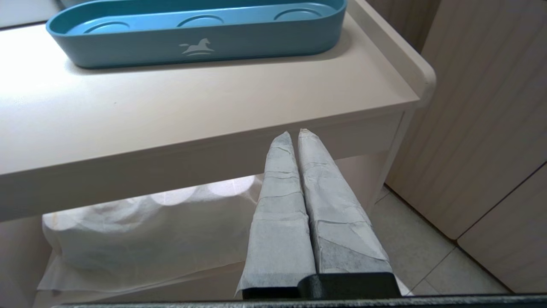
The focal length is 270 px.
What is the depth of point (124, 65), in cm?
39.8
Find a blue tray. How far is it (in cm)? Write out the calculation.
Pixel: (127, 47)
Edge pixels: (50, 34), (340, 34)
Span in pixels = 340 - 50 = 290 px
True span ≈ 39.8 cm
Depth = focal length · true span / span in pixels = 270 · 39.8 / 290 = 37.1 cm
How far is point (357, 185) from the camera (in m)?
0.53
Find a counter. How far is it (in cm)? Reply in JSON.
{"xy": [171, 115], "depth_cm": 32.5}
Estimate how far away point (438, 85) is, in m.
0.78
